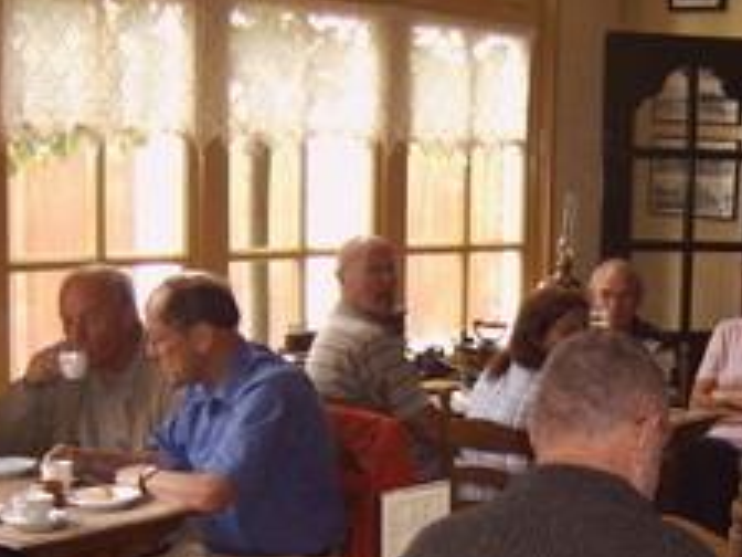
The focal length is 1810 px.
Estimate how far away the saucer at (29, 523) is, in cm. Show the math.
Opposite edges: (1, 522), (68, 519)
True size ≈ 14.7 cm
Size in the image = √((68 - 1)² + (522 - 519)²) = 67 px
Depth = focal length · true size / size in the image = 1810 · 14.7 / 67 = 397.1 cm
